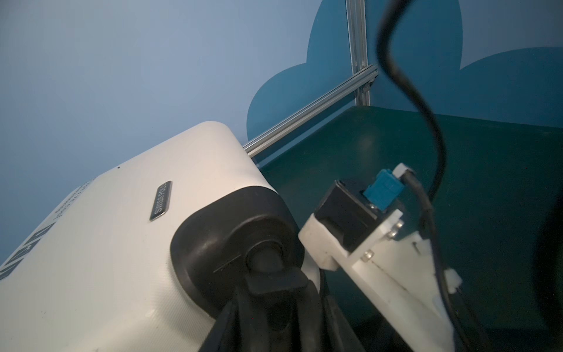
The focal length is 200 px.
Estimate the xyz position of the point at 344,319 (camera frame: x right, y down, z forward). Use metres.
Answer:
(0.025, 0.047, 0.075)

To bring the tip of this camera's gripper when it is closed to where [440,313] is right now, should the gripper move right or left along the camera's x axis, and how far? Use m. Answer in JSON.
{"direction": "right", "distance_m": 0.076}

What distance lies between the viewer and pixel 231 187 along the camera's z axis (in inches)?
5.16

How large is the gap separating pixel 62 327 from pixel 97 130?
16.63 inches

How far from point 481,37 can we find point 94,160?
30.75 inches

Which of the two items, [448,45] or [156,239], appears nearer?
[156,239]

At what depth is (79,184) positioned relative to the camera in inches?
16.33

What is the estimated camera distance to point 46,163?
379 mm

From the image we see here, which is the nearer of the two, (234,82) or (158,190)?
(158,190)

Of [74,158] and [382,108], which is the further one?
[382,108]

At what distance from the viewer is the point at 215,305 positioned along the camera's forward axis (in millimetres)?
89

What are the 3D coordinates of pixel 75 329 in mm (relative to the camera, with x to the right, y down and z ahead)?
(-96, 63, 92)

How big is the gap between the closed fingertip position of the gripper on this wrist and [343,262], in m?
0.037

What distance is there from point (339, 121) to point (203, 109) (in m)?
0.376

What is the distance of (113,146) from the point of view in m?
0.412

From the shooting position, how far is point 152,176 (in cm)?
19.2

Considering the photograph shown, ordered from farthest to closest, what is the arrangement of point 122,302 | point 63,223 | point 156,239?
point 63,223 > point 156,239 > point 122,302

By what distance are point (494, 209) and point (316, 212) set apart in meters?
0.320

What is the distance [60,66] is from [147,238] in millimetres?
419

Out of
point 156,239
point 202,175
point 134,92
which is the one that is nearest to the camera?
point 156,239

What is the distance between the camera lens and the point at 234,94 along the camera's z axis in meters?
0.468

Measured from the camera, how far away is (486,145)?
0.343 metres

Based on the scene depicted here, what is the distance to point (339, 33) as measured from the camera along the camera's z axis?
51.6 cm

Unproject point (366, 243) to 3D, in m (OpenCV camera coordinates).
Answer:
(0.039, 0.024, 0.088)

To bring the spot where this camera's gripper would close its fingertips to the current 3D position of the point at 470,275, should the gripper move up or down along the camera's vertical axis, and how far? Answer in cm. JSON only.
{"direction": "down", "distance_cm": 4.6}

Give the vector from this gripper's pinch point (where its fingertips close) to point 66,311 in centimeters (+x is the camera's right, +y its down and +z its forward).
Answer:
(-11.2, 1.1, 1.0)

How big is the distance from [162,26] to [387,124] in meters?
0.520
